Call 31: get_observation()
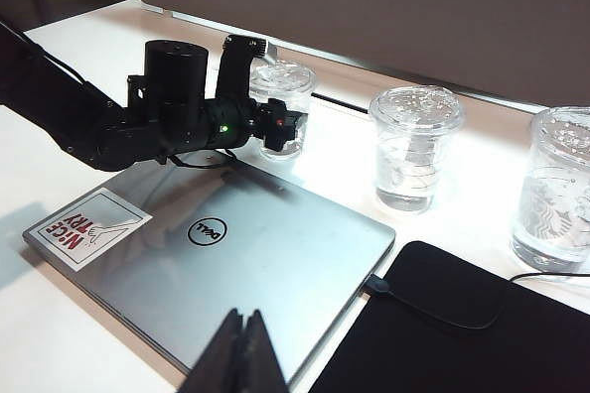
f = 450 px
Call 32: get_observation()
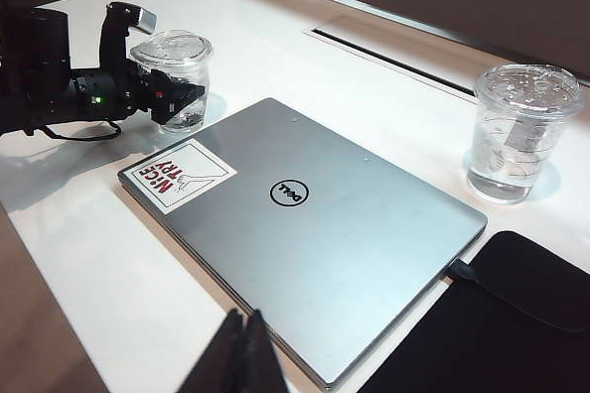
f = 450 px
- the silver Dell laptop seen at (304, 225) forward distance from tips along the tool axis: 27.0cm.
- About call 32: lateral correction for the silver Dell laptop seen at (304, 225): Right by 1.7cm.
